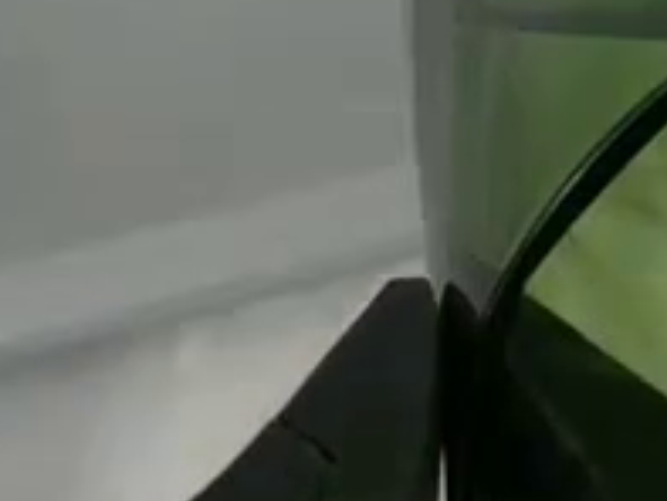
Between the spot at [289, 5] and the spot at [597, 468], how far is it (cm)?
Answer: 25.1 centimeters
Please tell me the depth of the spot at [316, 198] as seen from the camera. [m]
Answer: 0.315 meters
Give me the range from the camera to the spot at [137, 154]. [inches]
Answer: 12.3 inches
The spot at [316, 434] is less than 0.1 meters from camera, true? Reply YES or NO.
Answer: YES
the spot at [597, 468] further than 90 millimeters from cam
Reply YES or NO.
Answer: NO
